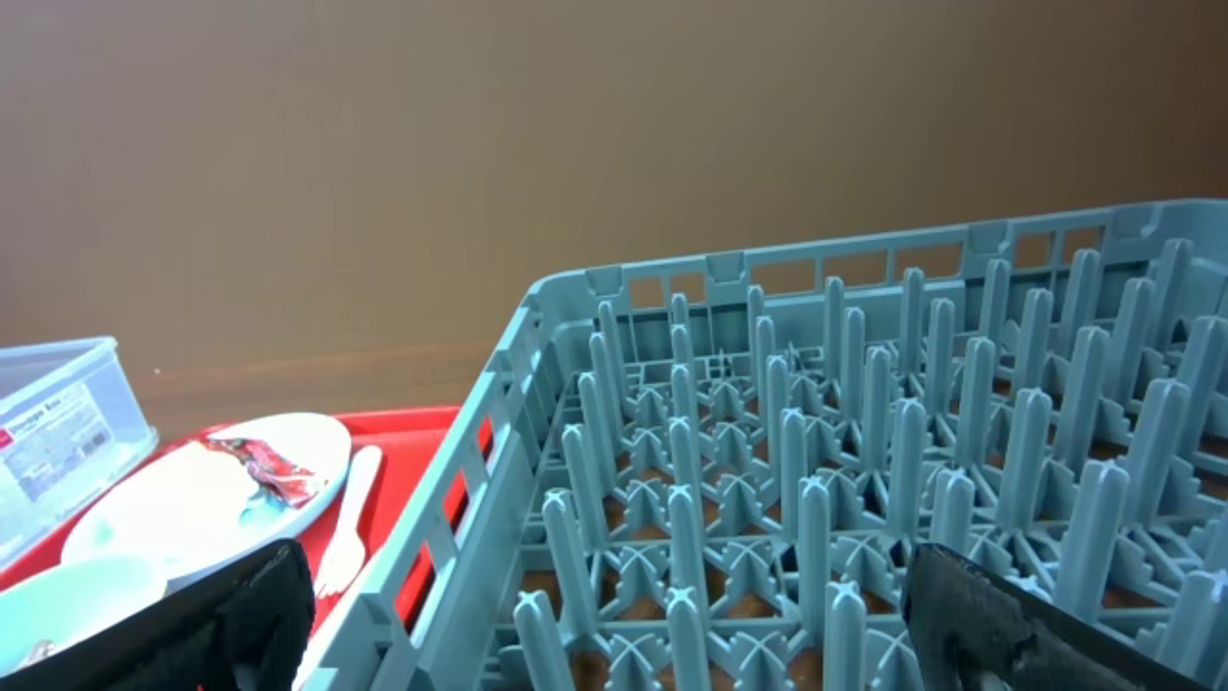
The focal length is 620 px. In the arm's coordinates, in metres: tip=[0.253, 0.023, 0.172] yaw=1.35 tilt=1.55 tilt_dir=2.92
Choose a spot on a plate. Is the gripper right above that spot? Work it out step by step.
Plate: pixel (185, 515)
Spot straight below the gripper: below the image
Gap right in the image ≈ -0.314 m
Gap up in the image ≈ 0.253 m
Image right, in the arm's axes = (cos(yaw), sin(yaw)) = (cos(1.35), sin(1.35)) = (0.219, 0.976)
Image up, in the arm's axes = (-sin(yaw), cos(yaw)) = (-0.976, 0.219)
Move = gap right × image right + gap up × image up = -0.314 × (0.219, 0.976) + 0.253 × (-0.976, 0.219) = (-0.316, -0.251) m
New position = tip + move = (0.253, 0.023) + (-0.316, -0.251) = (-0.063, -0.228) m
Length of the move = √((-0.316)² + (-0.251)²) = 0.404 m
Lined up (within 0.02 m)? 0.404 ≥ 0.02, so no
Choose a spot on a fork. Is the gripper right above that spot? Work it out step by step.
Fork: pixel (342, 553)
Spot straight below the gripper: below the image
Gap right in the image ≈ -0.189 m
Gap up in the image ≈ 0.211 m
Image right, in the arm's axes = (cos(yaw), sin(yaw)) = (cos(1.35), sin(1.35)) = (0.219, 0.976)
Image up, in the arm's axes = (-sin(yaw), cos(yaw)) = (-0.976, 0.219)
Move = gap right × image right + gap up × image up = -0.189 × (0.219, 0.976) + 0.211 × (-0.976, 0.219) = (-0.247, -0.138) m
New position = tip + move = (0.253, 0.023) + (-0.247, -0.138) = (0.006, -0.115) m
Length of the move = √((-0.247)² + (-0.138)²) = 0.283 m
Lined up (within 0.02 m)? 0.283 ≥ 0.02, so no
